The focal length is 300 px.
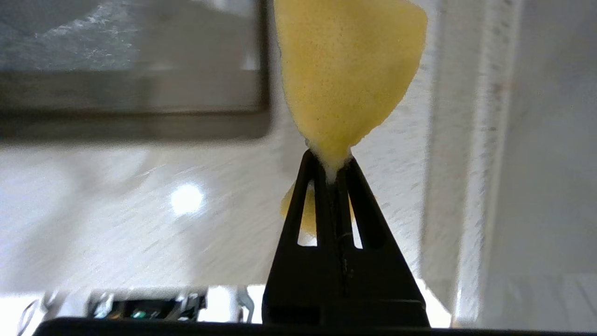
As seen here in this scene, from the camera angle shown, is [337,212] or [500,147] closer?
[337,212]

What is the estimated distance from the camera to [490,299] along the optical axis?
16.1 centimetres

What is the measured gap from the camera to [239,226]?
7.44 inches

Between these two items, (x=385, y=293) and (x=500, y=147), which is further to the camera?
(x=500, y=147)

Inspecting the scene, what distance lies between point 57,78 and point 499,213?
0.255 metres

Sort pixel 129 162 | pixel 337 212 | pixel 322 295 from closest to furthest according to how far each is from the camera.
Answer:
pixel 322 295 → pixel 337 212 → pixel 129 162

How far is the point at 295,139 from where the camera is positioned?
0.181m

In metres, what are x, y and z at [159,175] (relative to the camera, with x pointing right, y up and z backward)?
(-0.084, -0.003, -0.182)

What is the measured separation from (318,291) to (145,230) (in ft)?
0.500

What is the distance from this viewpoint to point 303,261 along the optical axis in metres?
0.080

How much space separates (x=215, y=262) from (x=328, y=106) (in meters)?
0.135

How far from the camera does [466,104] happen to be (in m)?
0.156

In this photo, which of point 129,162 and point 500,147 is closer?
point 500,147

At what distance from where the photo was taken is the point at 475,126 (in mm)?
150

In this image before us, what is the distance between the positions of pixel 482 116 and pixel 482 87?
0.047ft

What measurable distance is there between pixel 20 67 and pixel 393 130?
221 mm

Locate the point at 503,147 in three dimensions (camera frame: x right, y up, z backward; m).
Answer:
(0.101, 0.012, -0.147)

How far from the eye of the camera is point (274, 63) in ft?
0.576

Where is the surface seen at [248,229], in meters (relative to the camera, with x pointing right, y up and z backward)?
(-0.032, -0.037, -0.190)

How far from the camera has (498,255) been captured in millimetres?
156

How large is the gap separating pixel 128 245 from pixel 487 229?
208mm

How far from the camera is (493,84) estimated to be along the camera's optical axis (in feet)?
0.468

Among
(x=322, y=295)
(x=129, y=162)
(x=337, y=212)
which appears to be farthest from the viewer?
(x=129, y=162)
